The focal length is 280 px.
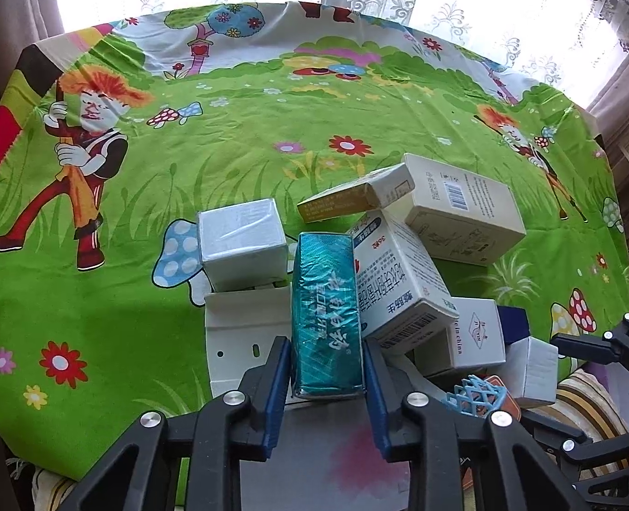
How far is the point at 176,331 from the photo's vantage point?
14.9 cm

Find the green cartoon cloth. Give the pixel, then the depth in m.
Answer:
(144, 237), 0.176 m

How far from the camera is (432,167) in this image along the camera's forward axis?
0.177 m

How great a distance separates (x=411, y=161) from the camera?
17.6 centimetres

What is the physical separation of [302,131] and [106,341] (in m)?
0.237

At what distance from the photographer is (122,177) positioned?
0.202 meters

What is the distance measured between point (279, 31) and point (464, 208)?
1.434 ft

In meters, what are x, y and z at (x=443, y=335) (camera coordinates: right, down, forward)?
(0.066, 0.040, 0.131)

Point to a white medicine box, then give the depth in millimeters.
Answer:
(398, 283), 119 millimeters

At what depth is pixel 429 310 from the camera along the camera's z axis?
112mm

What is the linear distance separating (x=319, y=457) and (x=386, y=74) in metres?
0.470

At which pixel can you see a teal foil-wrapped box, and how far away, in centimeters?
[325,316], 10.9 centimeters

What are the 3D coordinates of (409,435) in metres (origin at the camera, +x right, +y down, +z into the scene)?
(0.026, 0.049, 0.064)

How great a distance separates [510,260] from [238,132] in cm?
27.7

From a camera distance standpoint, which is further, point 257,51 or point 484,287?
point 257,51

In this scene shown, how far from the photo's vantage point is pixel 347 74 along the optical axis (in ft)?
1.128

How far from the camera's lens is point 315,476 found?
95 mm

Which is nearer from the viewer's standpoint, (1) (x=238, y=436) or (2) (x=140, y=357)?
(1) (x=238, y=436)

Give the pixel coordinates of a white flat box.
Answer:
(241, 334)

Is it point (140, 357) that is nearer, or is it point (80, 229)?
point (140, 357)

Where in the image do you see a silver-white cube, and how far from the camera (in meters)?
(241,242), 0.138 meters

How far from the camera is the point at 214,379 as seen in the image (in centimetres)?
13.9
